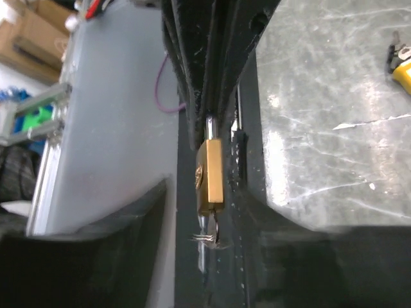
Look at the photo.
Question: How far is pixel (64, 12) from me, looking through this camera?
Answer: 202.9 cm

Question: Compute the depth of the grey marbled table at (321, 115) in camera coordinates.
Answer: 36.4 cm

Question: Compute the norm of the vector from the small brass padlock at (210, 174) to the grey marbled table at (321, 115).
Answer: 30.2 cm

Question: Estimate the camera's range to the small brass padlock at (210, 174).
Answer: 11.6 cm

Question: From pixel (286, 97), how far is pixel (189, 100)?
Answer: 28.9 cm

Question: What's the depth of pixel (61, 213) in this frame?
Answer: 58.0 cm

